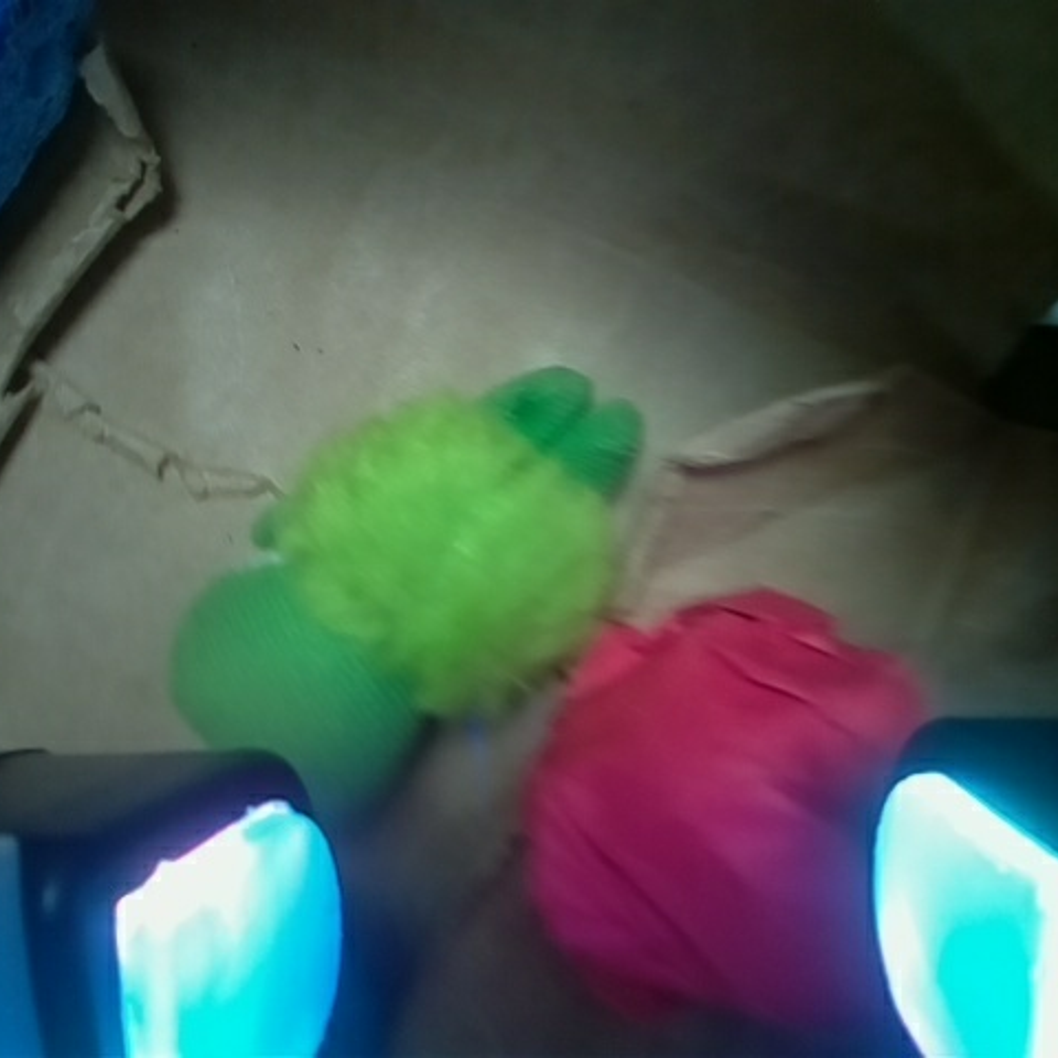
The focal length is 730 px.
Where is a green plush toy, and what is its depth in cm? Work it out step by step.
Location: (441, 545)
Opposite edges: (318, 452), (518, 695)
Size in pixels = √((518 - 318)² + (695 - 452)²) = 315 px
Physical size ≈ 4.2 cm
Depth = focal length · physical size / size in pixels = 730 · 4.2 / 315 = 9.7 cm
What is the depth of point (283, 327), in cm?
12.0
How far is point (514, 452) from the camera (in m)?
0.095
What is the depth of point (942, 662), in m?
0.122
